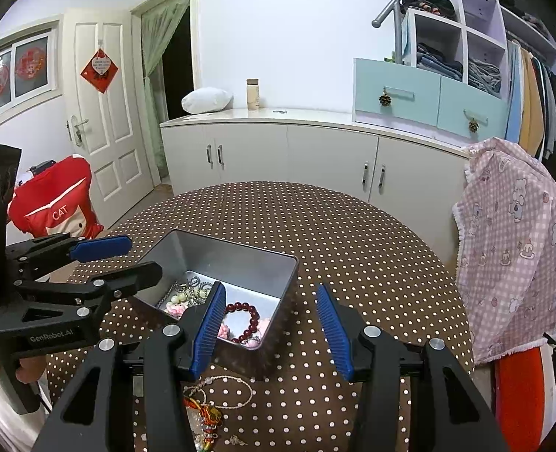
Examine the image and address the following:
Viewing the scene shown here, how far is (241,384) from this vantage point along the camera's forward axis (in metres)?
0.157

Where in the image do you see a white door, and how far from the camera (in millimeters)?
(104, 137), 1370 millimeters

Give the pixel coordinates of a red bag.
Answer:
[56, 208]

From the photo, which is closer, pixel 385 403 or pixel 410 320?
pixel 385 403

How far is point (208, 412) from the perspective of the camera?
4.78 inches

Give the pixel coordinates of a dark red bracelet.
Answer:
(247, 318)

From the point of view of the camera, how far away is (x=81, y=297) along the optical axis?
0.083 m

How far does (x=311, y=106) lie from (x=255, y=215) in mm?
1109

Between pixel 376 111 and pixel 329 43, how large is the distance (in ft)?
1.892

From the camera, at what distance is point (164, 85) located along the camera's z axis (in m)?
1.880

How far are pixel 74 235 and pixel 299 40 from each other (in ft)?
4.990

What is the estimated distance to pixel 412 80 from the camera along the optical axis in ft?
2.141

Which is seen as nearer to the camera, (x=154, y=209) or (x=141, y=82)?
(x=154, y=209)

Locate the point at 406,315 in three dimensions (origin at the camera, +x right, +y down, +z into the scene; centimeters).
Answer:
(14.0, 9.6, 20.6)

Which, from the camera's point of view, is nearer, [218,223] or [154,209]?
[218,223]

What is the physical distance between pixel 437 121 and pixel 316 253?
2.857ft

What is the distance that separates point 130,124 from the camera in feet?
5.360

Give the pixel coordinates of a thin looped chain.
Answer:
[230,390]

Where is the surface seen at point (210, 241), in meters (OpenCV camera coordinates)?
(-0.066, 0.015, 0.218)

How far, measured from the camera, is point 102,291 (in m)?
0.095

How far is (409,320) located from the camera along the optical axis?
0.654 feet
